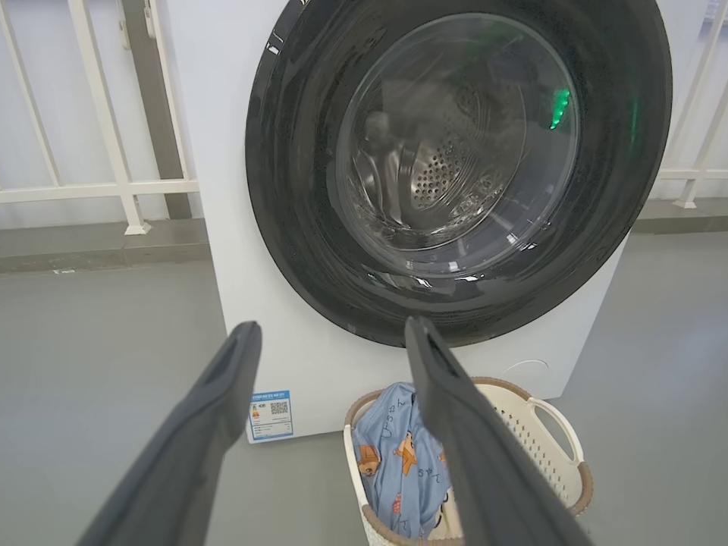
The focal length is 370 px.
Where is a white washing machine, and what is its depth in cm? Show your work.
Position in the image: (427, 133)
Edge pixels: (207, 224), (661, 155)
Size in pixels = √((661 - 207)² + (224 - 155)²) = 459 px
Physical size ≈ 52.2 cm
Distance = focal length × physical size / size in pixels = 370 × 52.2 / 459 = 42.1 cm
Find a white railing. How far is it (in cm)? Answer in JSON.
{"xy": [123, 188], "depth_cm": 103.1}
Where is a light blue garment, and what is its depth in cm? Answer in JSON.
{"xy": [390, 429], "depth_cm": 47.5}
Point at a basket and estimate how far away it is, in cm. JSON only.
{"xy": [566, 471], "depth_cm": 45.6}
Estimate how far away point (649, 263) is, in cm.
117.8
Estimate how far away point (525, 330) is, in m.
0.580
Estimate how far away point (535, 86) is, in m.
0.413
